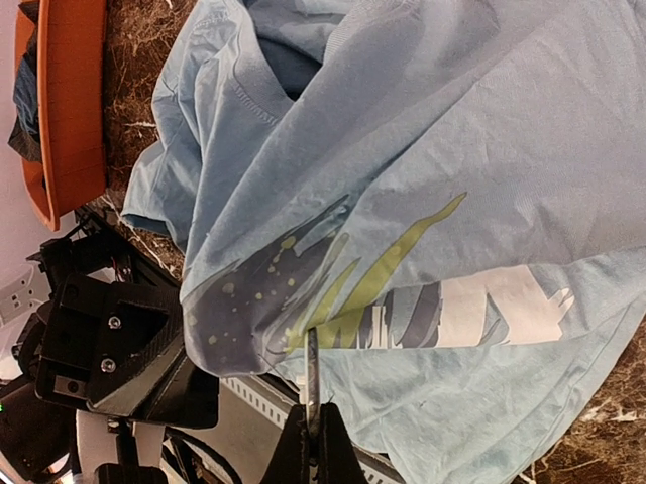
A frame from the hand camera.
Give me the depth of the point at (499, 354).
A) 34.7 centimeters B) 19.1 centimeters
B
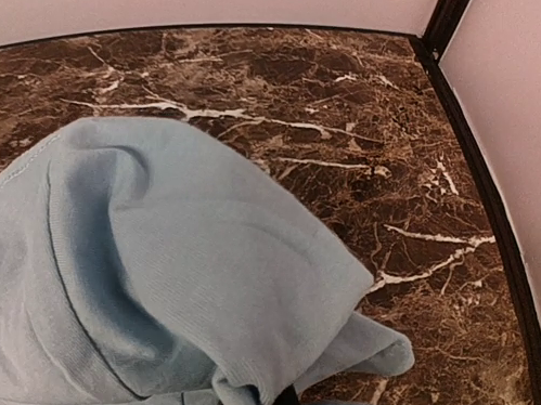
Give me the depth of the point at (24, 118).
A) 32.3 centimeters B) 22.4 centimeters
A
